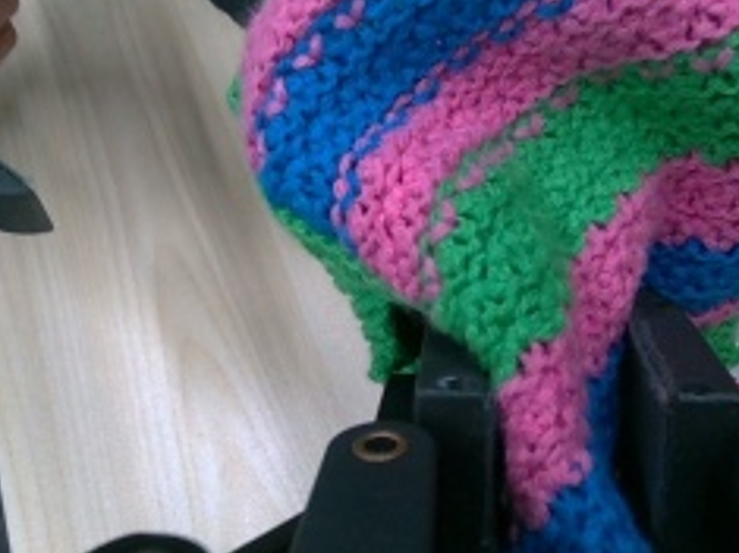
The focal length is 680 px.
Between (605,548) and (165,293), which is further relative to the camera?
(165,293)

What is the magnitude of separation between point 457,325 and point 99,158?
23.6 cm

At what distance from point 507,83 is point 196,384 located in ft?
0.571

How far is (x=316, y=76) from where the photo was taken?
0.080m

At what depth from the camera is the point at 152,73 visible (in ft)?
0.957

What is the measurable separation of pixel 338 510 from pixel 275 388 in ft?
0.525

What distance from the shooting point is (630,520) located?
74 mm

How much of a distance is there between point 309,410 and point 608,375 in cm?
14.2

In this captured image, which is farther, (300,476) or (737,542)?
(300,476)

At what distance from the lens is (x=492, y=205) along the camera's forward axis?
77 millimetres

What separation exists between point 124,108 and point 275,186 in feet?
0.742

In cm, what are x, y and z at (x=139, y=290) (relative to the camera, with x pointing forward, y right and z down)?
(24.8, -7.7, 0.5)

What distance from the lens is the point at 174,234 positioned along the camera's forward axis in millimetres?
255

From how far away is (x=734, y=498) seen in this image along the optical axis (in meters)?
0.065

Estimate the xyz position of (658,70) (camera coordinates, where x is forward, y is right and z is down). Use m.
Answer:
(0.073, 0.033, -0.023)

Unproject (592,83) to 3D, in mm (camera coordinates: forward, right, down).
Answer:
(77, 26, -23)

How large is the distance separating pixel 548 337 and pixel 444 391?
13mm

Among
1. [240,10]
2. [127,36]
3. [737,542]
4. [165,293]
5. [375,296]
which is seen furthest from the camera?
[127,36]

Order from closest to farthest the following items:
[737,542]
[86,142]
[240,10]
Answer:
[737,542]
[240,10]
[86,142]

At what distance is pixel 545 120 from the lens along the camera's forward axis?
3.11 inches

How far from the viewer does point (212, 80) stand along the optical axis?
0.282 m

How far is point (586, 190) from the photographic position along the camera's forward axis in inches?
3.12
